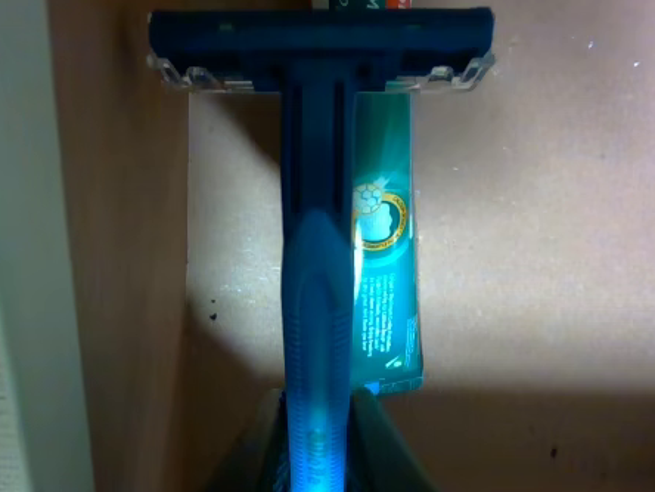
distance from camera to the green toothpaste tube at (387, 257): 118 millimetres
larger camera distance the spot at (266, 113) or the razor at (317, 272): the spot at (266, 113)
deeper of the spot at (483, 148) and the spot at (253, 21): the spot at (483, 148)
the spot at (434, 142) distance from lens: 127 millimetres
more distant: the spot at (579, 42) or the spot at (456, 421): the spot at (456, 421)
